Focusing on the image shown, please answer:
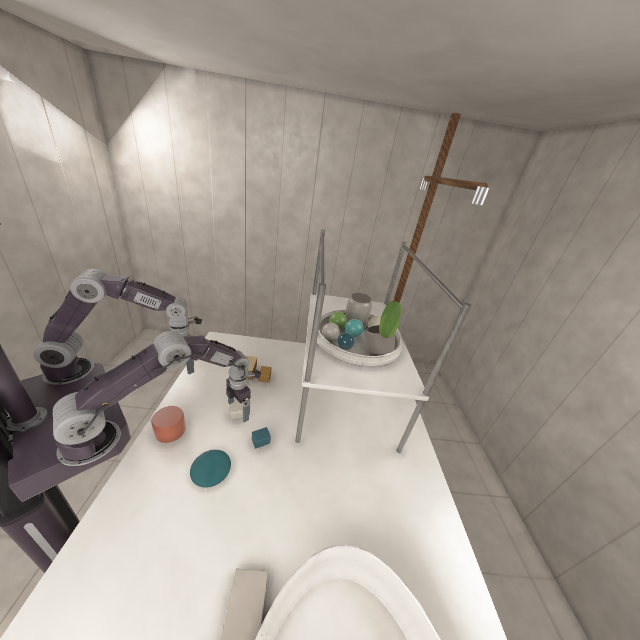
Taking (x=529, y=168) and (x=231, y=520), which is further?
(x=529, y=168)

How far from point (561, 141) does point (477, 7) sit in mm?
1783

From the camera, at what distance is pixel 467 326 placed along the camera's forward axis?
2802mm

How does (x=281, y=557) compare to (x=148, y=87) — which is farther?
(x=148, y=87)

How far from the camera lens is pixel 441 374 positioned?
3184 millimetres

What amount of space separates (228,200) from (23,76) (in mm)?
1297

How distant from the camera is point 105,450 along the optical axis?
0.78 metres

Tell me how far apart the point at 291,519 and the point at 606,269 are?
2107mm

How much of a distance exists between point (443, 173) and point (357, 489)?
8.081 ft

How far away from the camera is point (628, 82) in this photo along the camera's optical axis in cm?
110.5

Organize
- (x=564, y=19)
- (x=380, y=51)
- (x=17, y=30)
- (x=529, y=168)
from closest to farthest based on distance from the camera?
(x=564, y=19) → (x=380, y=51) → (x=17, y=30) → (x=529, y=168)

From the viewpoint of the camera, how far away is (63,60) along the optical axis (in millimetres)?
1797

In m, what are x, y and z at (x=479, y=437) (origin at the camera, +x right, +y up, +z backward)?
(1.428, -1.052, -2.415)

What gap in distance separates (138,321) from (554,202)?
3.95 metres

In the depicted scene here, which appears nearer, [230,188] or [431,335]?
[230,188]

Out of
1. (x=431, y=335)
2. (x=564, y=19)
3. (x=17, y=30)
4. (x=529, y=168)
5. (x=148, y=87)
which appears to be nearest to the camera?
(x=564, y=19)

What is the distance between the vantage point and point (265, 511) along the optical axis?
96.2 centimetres

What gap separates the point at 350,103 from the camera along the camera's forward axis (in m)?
2.08

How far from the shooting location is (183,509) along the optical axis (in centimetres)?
93.2

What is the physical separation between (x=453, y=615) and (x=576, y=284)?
6.228 ft

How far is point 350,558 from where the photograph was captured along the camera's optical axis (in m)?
0.83

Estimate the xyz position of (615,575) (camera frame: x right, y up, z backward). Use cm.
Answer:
(146.5, -126.7, -133.8)

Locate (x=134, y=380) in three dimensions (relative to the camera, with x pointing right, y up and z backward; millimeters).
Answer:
(-526, -171, -765)
